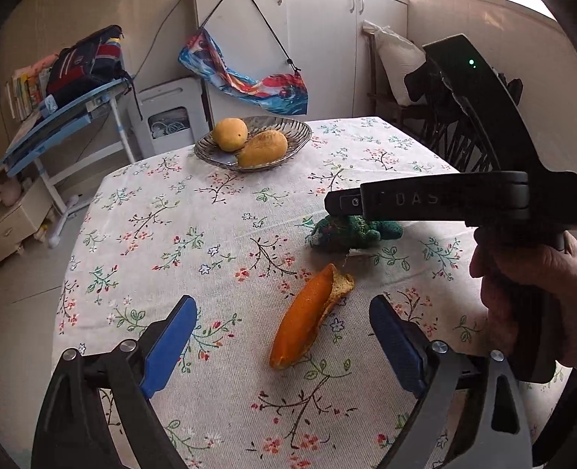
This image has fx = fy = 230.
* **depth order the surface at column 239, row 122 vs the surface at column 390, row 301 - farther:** the surface at column 239, row 122
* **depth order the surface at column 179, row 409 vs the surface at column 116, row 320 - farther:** the surface at column 116, row 320
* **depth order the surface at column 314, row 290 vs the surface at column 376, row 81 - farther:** the surface at column 376, row 81
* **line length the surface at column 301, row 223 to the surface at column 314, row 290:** 0.08 m
